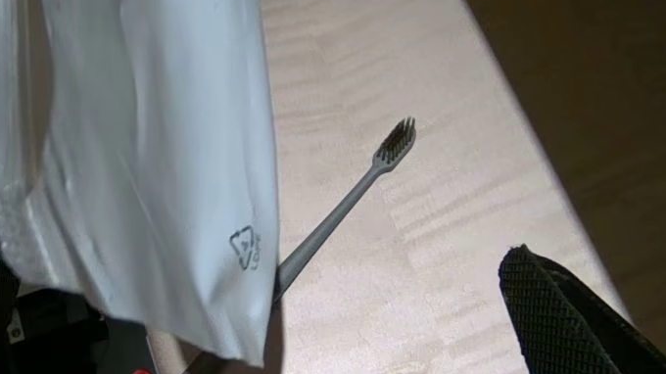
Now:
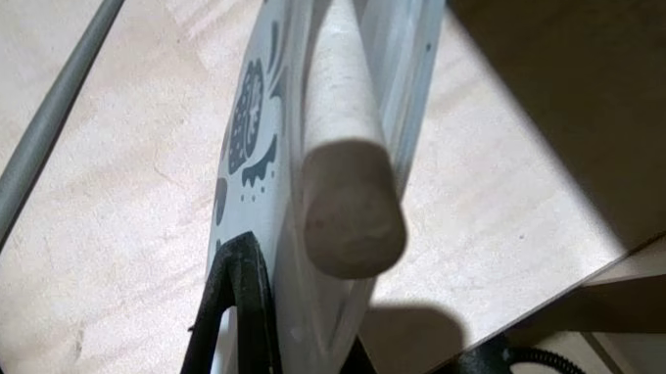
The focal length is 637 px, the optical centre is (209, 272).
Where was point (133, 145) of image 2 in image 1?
[345, 310]
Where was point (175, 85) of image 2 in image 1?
[386, 274]
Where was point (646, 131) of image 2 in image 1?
out of view
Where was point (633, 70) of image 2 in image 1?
out of view
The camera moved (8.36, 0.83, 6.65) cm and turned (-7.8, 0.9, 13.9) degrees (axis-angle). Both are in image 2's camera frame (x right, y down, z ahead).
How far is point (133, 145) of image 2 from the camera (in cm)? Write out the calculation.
In image 1: (345, 310)
Lens distortion: small
Without the rotation = (345, 310) rotated by (7.8, -0.9, -13.9) degrees = (330, 191)
Disparity in x = 330 - 133 = 197 px
Pixels from centre = 330 - 209 = 121 px
Depth = (focal length * move right - pixels from centre * move ahead) / disparity = (637 * 8.36 - 121 * 6.65) / 197 = (5325.32 - 804.65) / 197 = 4520.67 / 197 = 22.9 cm
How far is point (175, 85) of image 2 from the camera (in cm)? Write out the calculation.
In image 1: (386, 274)
Lens distortion: small
Without the rotation = (386, 274) rotated by (7.8, -0.9, -13.9) degrees = (362, 146)
Disparity in x = 362 - 175 = 187 px
Pixels from centre = 362 - 209 = 153 px
Depth = (focal length * move right - pixels from centre * move ahead) / disparity = (637 * 8.36 - 153 * 6.65) / 187 = (5325.32 - 1017.45) / 187 = 4307.87 / 187 = 23.0 cm
